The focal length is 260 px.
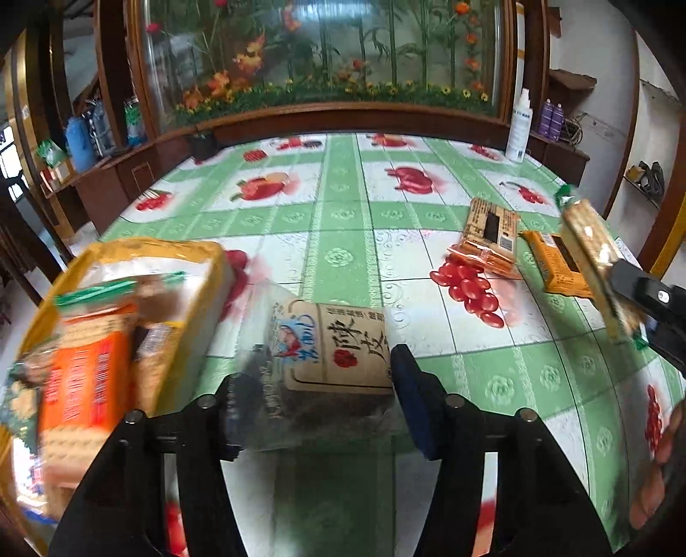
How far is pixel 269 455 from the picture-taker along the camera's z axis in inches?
4.56

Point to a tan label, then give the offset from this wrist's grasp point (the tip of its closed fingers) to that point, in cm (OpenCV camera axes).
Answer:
(335, 347), offset (0.2, -0.7, -2.3)

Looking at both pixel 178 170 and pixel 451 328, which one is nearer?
pixel 451 328

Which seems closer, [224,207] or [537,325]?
[537,325]

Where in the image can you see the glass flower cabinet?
(326, 56)

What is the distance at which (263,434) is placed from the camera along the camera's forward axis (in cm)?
8.0

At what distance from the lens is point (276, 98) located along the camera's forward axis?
968 mm

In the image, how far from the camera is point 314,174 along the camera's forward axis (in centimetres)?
35.0

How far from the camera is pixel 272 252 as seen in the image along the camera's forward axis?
0.233 meters

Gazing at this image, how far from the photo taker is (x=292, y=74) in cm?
91.0

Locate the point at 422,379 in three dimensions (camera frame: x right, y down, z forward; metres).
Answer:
(0.034, 0.036, 0.089)

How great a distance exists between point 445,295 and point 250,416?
16.1cm

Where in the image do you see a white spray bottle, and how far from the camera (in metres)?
[520,124], 0.365 metres

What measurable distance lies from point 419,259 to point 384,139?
0.365 m

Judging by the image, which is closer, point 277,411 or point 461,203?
point 277,411

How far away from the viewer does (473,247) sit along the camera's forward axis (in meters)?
0.196

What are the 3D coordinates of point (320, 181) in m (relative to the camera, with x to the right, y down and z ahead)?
(-0.013, -0.130, 0.330)

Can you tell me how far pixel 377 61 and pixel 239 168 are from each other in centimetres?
100.0

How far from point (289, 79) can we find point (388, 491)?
4.355ft

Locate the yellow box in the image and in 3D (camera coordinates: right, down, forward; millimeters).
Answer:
(215,266), at (-80, -10, 171)

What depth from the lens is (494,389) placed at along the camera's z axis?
0.131 m
